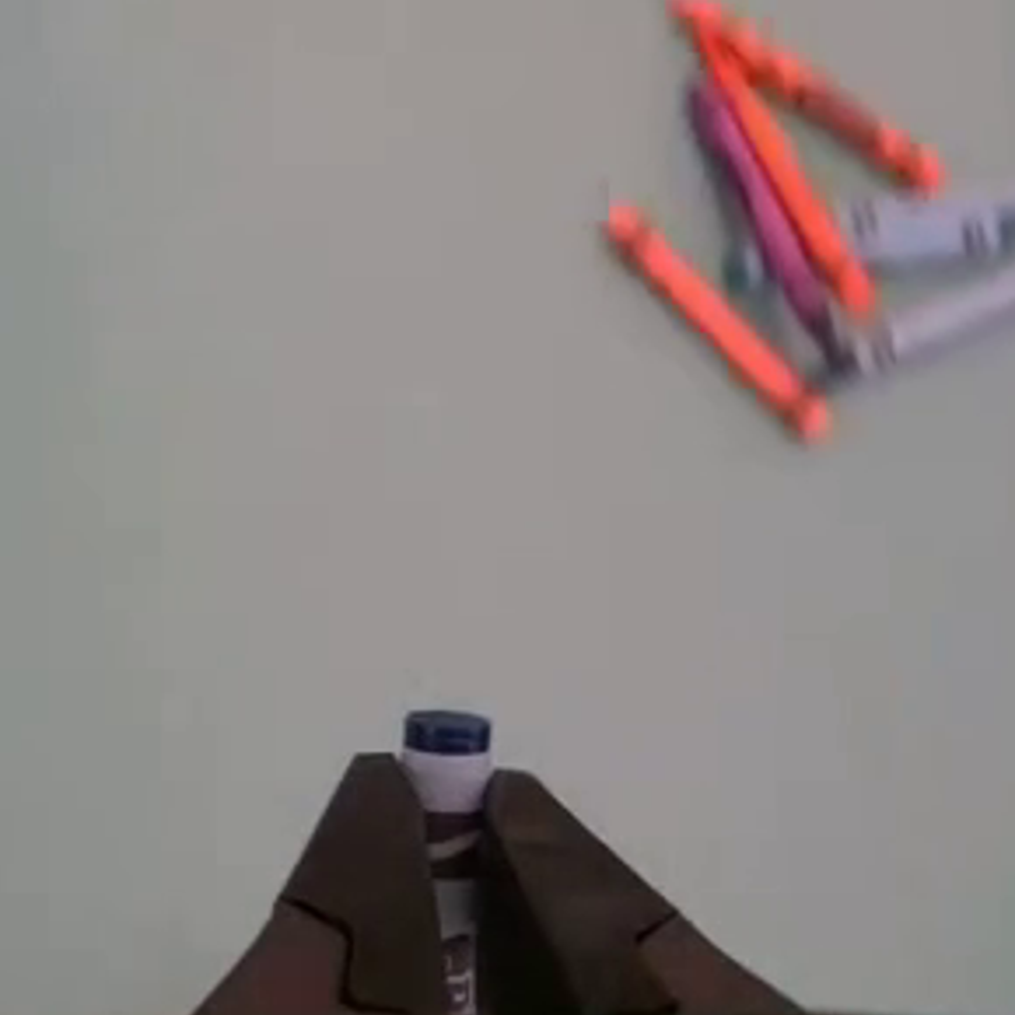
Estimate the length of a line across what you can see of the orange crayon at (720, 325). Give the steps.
Physical size ≈ 8.2 cm
Endpoints: (610, 212), (825, 432)
Apparent size = √((825 - 610)² + (432 - 212)²) = 308 px
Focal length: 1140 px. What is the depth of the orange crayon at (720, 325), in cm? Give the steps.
Distance = focal length × physical size / apparent size = 1140 × 8.2 / 308 = 30.4 cm
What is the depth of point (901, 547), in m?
0.296
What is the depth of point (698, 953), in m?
0.072
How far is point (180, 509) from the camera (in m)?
0.281
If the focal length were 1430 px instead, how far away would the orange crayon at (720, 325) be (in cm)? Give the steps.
Distance = focal length × physical size / apparent size = 1430 × 8.2 / 308 = 38.1 cm
